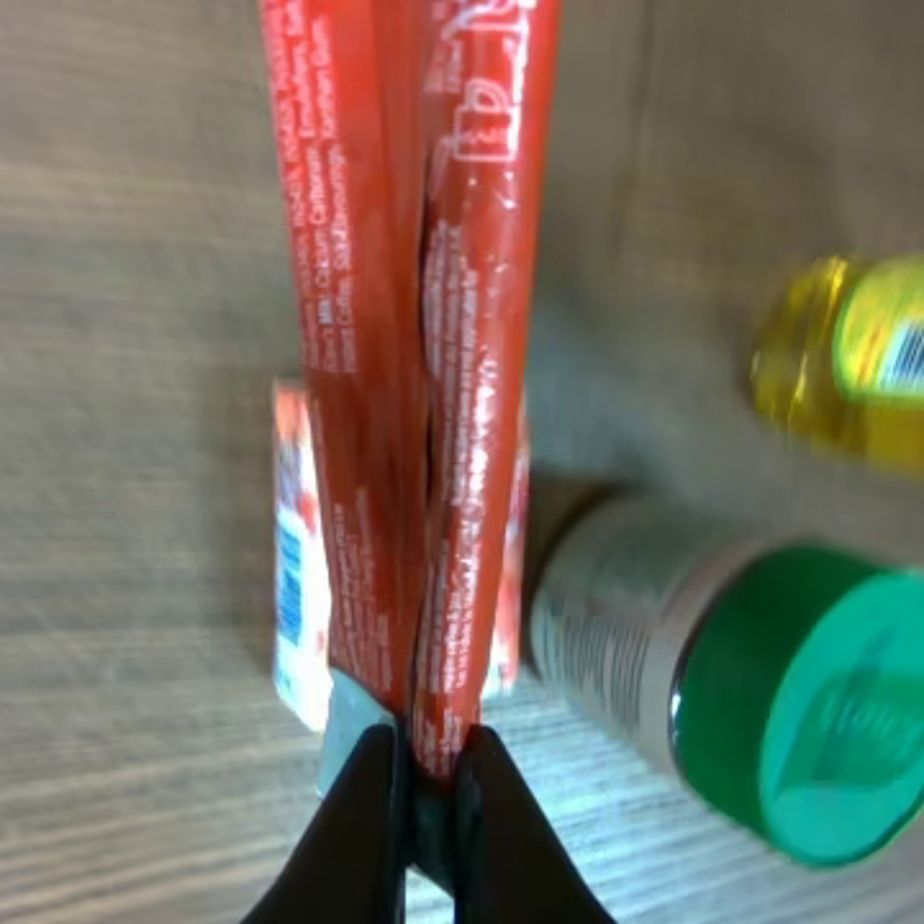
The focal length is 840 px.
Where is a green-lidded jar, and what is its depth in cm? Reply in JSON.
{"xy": [763, 653], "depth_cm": 16.2}
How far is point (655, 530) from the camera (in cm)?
20.5
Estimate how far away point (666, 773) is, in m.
0.187
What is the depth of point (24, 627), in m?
0.174
